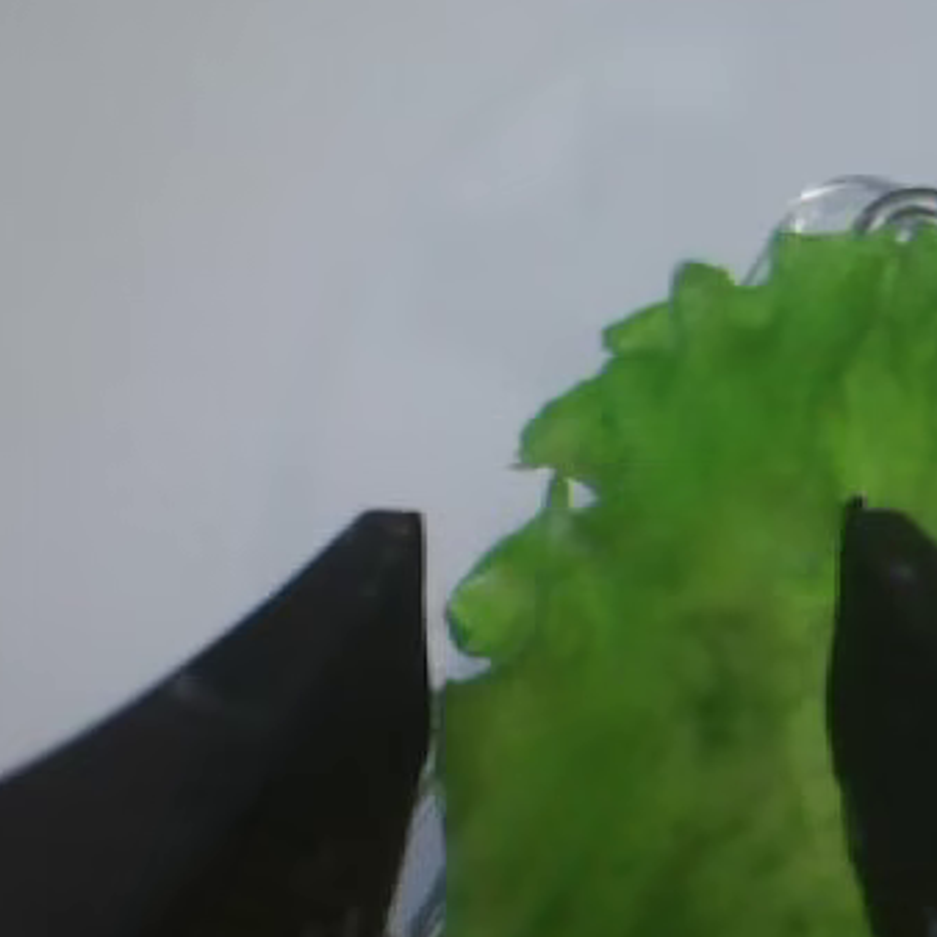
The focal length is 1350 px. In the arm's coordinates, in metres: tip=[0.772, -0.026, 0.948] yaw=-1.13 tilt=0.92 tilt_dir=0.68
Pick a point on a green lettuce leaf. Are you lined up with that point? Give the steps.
Green lettuce leaf: at (644, 844)
Where the gripper would land if it went straight down: (716, 776)
Offset right in the image ≈ -0.007 m
Offset up in the image ≈ -0.007 m
Image right, in the arm's axes = (cos(yaw), sin(yaw)) = (cos(-1.13), sin(-1.13)) = (0.427, -0.904)
Image up, in the arm's axes = (-sin(yaw), cos(yaw)) = (0.904, 0.427)
Move = offset right · image right + offset up · image up = -0.007 · (0.427, -0.904) + (-0.007) · (0.904, 0.427) = (-0.009, 0.003) m
Target = tip + move = (0.772, -0.026) + (-0.009, 0.003) = (0.763, -0.023) m
Length of the move = √((-0.009)² + 0.003²) = 0.009 m
Lined up (within 0.02 m)? 0.009 < 0.02, so yes
